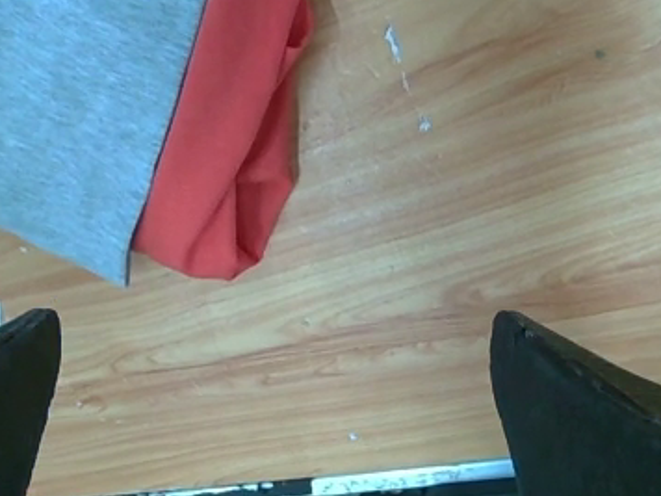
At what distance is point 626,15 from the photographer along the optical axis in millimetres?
245

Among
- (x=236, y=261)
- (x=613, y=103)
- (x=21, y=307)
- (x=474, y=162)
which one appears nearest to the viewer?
(x=613, y=103)

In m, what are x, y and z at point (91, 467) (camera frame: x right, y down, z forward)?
(-0.133, 0.122, 0.394)

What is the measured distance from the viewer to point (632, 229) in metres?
0.268

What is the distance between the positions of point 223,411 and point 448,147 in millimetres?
170

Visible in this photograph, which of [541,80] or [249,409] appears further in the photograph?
[249,409]

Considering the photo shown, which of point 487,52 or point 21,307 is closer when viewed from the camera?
point 487,52

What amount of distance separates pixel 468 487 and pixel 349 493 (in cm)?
5.9

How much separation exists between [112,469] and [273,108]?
0.753 ft

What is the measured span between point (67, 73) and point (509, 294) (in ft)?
0.633

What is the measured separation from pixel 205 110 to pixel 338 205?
6.9cm

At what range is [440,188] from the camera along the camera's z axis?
0.284 meters

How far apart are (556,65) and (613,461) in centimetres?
18.7

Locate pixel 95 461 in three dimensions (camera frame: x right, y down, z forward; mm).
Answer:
(-130, 118, 392)

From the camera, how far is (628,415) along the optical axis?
9.5cm

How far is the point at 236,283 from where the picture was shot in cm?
32.6

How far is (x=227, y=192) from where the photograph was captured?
28.2 cm

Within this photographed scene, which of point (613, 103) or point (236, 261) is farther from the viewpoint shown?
point (236, 261)

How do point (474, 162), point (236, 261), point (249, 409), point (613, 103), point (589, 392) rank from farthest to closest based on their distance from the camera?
point (249, 409) → point (236, 261) → point (474, 162) → point (613, 103) → point (589, 392)

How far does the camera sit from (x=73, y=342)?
0.368 metres

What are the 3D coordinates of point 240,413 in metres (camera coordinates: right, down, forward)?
(-0.044, 0.080, 0.350)

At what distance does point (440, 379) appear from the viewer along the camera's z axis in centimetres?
31.1

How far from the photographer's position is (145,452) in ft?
1.240
